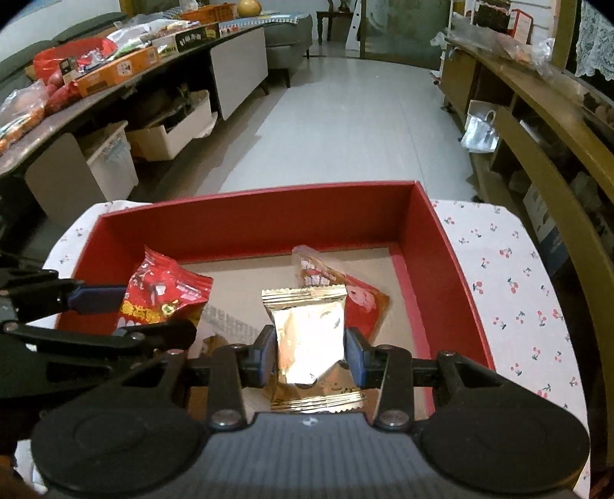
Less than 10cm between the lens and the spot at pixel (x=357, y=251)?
no

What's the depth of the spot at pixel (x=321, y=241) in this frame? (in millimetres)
It's 257mm away.

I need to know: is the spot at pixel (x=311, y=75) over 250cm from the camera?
no

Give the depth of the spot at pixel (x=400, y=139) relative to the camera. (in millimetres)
I'd estimate 953mm.

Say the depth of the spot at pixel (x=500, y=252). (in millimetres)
Its depth is about 257mm.

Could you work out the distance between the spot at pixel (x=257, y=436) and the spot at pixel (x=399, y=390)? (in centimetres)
About 3.8cm apart.

